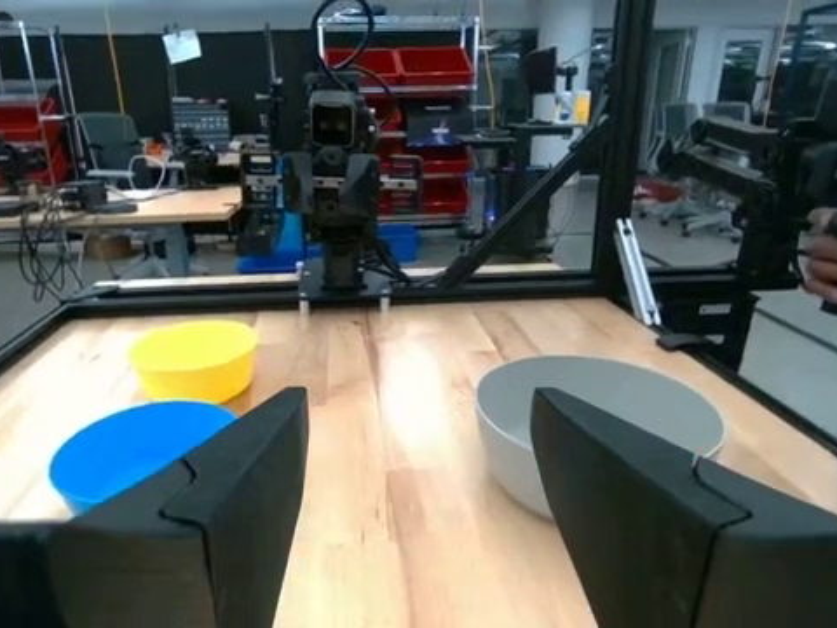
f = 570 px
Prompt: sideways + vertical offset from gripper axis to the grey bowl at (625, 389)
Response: 182 mm right; 142 mm down

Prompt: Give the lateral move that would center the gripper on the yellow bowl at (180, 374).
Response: 182 mm left

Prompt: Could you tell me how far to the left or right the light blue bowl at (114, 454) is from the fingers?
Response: 195 mm left

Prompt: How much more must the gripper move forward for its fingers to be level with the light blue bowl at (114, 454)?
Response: 247 mm

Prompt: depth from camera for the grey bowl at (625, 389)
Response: 431 mm

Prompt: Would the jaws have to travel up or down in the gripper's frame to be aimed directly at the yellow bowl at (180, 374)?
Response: down

